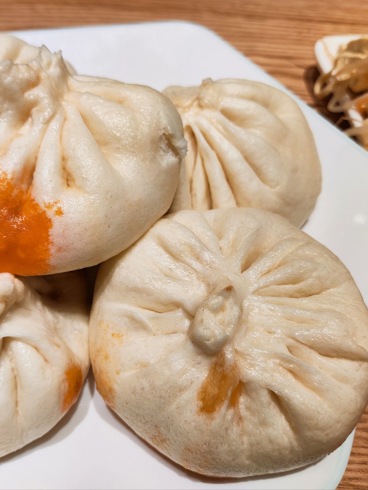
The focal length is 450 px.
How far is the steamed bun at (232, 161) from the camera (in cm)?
18.3
